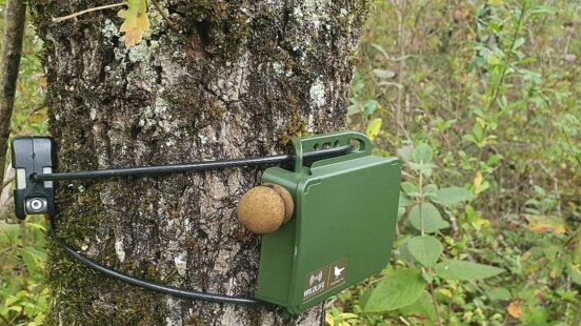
- What is the distance between the cable lock at (42,196) and the black steel cable at (192,166), measured point to point? [millimetres] Leave out the unit.
= 150
- Depth of the cable lock from the viewer? [millimetres] Leave out the unit.
= 728
- Can you estimate how far the spot at pixel (87,36) is from the spot at pixel (224,27)? [millimetres] Leave out the unit.
= 122
